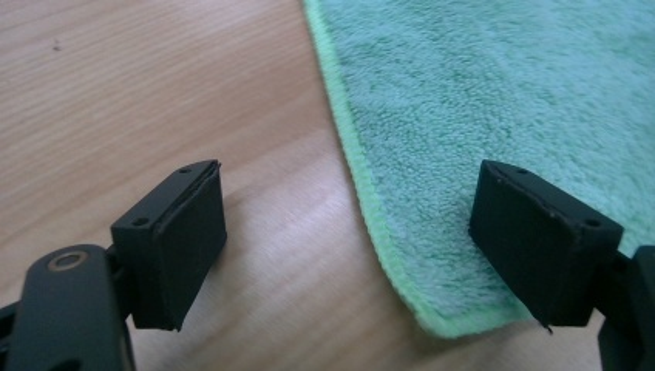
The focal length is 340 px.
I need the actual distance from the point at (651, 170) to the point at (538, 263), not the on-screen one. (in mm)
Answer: About 67 millimetres.
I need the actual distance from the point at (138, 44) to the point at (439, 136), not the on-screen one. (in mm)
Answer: About 119 millimetres.
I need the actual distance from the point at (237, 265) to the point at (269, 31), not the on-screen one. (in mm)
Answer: About 92 millimetres.
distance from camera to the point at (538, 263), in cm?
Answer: About 7.1 centimetres.
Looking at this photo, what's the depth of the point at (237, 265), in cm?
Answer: About 9.9 centimetres.
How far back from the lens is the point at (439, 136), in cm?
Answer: About 10.5 centimetres.
